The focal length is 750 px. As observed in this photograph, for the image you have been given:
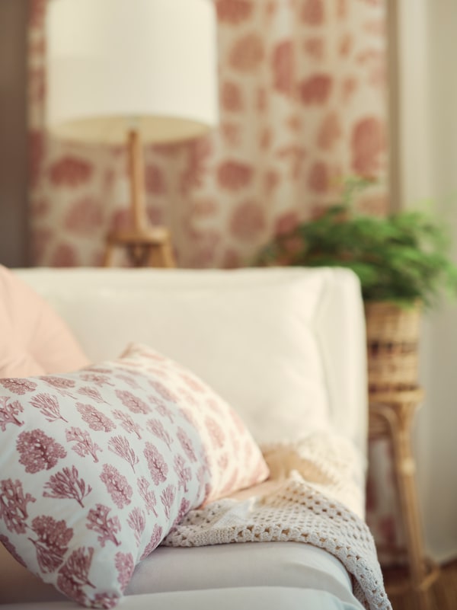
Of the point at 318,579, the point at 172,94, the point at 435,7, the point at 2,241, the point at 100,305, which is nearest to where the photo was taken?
the point at 318,579

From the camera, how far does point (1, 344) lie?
1.06 meters

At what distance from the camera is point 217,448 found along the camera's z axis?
1039 mm

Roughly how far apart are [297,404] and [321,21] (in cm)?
142

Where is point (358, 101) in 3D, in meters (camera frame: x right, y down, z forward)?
(0.39, -0.61, 2.25)

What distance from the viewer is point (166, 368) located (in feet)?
3.68

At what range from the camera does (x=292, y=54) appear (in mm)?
2336

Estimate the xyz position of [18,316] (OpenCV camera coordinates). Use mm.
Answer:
(-330, 18, 1187)

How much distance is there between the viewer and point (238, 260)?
7.91 ft

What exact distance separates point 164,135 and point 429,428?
1142 millimetres

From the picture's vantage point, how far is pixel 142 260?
209cm

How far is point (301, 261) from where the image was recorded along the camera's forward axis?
2.06 metres

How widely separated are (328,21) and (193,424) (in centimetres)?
172

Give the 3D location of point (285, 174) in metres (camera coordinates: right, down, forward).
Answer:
(0.17, -0.40, 2.32)

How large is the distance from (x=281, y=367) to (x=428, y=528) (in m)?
1.06

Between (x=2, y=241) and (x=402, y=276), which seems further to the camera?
(x=2, y=241)

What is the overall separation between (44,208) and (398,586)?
1582 mm

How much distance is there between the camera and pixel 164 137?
7.02 feet

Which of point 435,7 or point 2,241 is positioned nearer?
point 435,7

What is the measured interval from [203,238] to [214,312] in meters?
0.97

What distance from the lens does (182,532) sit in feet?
2.95

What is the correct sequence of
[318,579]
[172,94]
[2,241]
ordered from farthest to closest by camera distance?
[2,241], [172,94], [318,579]

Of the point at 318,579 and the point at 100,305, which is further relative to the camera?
the point at 100,305
